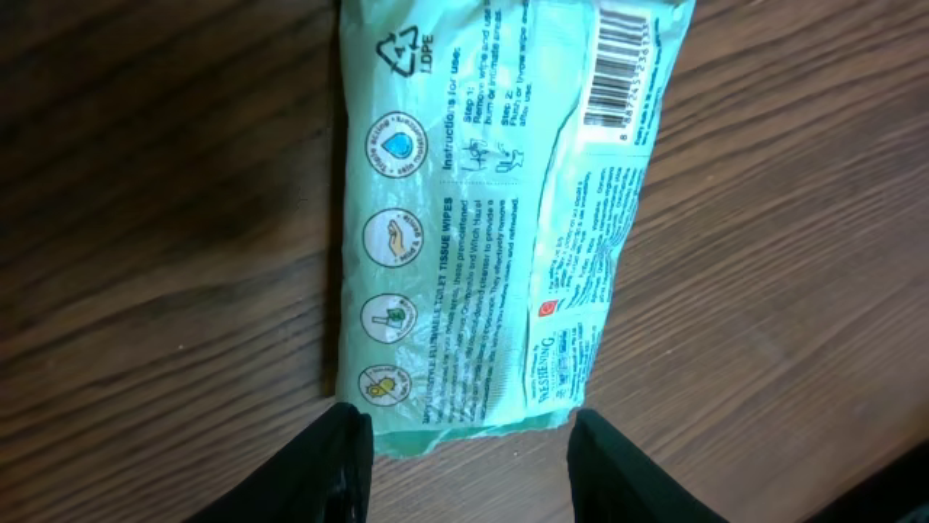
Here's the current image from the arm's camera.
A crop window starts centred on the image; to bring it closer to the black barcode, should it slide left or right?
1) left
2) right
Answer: 2
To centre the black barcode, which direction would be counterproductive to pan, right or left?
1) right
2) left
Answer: 2
